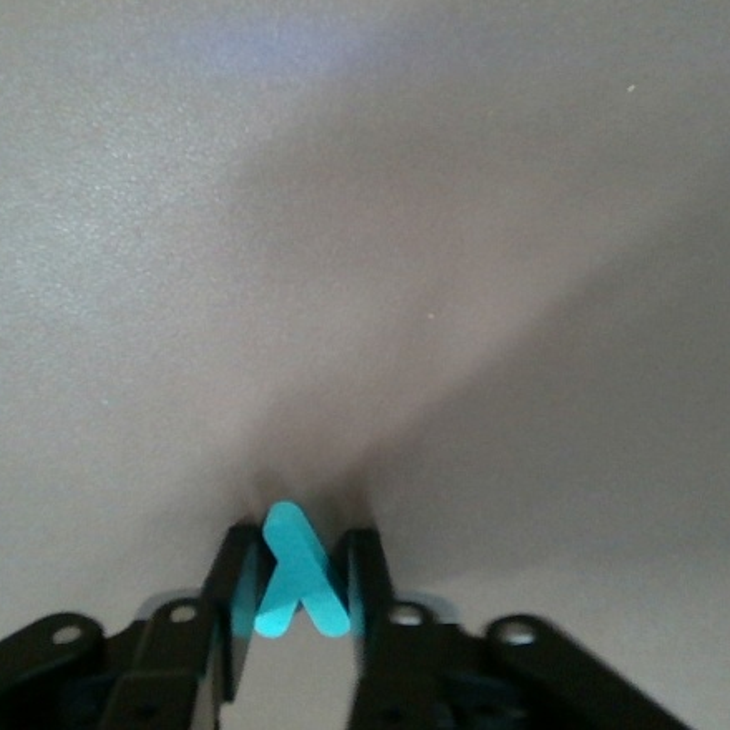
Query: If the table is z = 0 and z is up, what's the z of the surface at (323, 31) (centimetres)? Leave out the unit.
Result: 0.0
